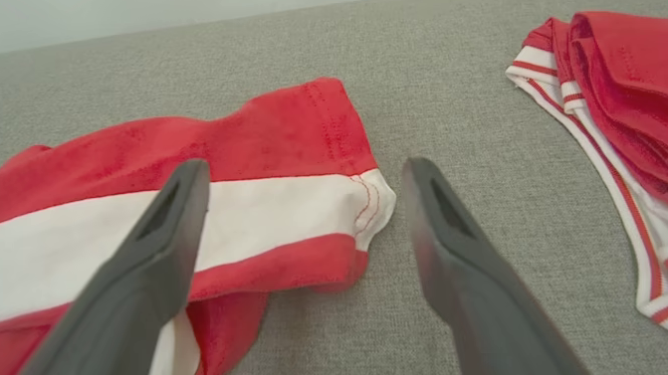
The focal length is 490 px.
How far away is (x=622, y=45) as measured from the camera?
8.74 inches

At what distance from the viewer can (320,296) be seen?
0.649 feet

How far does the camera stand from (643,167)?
0.198 metres

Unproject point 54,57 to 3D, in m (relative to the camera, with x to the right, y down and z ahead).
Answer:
(-0.237, -0.109, 0.393)

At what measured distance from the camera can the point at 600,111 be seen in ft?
0.735

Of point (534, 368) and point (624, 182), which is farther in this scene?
point (624, 182)

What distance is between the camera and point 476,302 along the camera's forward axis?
77mm

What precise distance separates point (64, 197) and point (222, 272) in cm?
6.3

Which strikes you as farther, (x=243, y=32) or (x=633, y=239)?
(x=243, y=32)

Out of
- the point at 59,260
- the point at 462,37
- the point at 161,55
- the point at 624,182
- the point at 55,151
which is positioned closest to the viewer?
the point at 59,260

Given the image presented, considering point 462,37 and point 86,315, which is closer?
point 86,315

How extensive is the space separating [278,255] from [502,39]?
0.741 feet

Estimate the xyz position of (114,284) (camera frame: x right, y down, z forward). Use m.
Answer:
(-0.033, 0.015, 0.075)

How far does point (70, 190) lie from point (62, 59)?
27.7 centimetres

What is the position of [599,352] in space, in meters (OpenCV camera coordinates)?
(0.089, 0.055, 0.172)

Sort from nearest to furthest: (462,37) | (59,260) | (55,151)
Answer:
(59,260), (55,151), (462,37)

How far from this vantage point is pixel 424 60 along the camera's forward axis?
29.9 centimetres

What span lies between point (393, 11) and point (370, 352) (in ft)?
0.883

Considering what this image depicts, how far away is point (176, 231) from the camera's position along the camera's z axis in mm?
86

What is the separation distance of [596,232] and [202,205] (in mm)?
166

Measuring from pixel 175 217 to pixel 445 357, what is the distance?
12.3 centimetres

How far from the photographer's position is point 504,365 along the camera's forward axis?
0.228ft

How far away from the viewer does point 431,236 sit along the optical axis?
0.088 m
